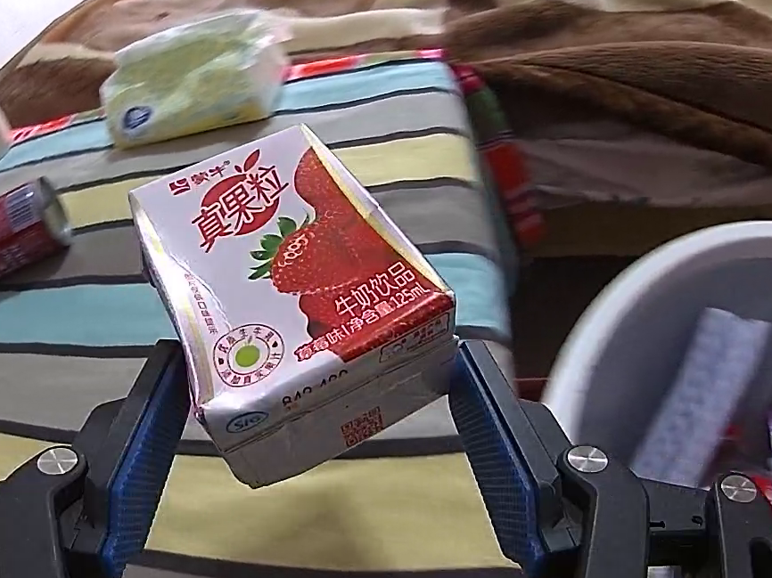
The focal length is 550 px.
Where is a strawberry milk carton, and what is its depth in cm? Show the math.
Location: (315, 324)
Edge pixels: (182, 345), (415, 249)
Size in the image = √((415 - 182)² + (345 - 249)²) = 252 px
True size ≈ 4.9 cm
Distance from the camera = focal length × true size / size in the image = 550 × 4.9 / 252 = 10.7 cm
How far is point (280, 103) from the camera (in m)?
0.411
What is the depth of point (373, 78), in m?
0.405
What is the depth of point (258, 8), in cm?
75.7
